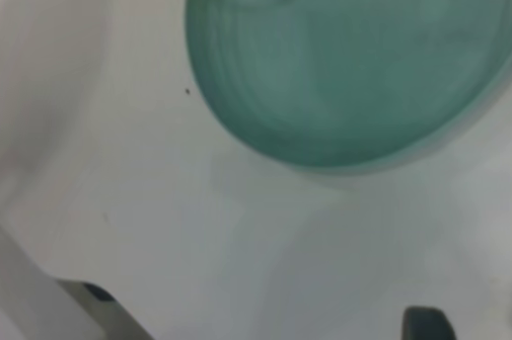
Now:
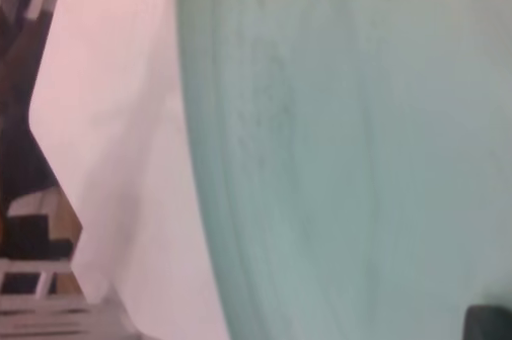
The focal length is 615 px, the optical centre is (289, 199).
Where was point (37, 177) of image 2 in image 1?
out of view
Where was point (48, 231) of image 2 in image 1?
out of view
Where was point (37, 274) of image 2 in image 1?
out of view
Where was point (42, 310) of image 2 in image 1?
out of view
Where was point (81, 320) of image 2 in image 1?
out of view
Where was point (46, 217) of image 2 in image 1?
out of view
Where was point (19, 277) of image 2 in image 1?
out of view
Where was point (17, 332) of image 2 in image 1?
out of view
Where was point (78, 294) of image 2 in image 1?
out of view
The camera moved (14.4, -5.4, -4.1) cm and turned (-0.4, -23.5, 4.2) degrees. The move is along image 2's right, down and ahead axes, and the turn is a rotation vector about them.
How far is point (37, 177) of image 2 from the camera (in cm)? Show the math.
Match in image 1: out of view, so can't triangulate
Estimated depth ≈ 190.3 cm
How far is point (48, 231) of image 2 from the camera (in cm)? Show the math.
Match in image 1: out of view, so can't triangulate
Estimated depth ≈ 221.8 cm
